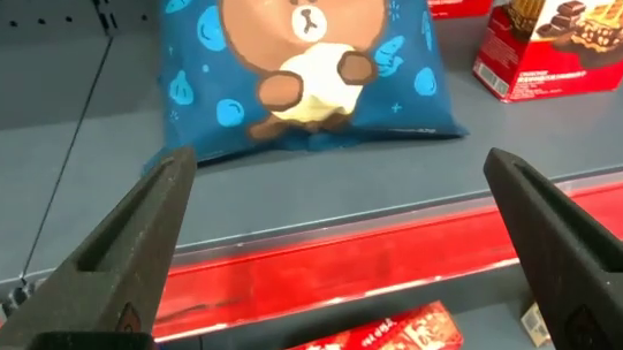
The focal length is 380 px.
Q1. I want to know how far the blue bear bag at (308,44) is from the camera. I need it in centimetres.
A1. 20.3

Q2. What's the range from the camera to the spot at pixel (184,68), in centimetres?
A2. 21.1

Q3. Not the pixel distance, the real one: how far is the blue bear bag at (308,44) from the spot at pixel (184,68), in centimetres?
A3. 7.1

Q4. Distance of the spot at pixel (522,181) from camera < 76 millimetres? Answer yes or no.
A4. No

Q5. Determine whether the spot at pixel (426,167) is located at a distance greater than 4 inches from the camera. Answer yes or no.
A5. Yes

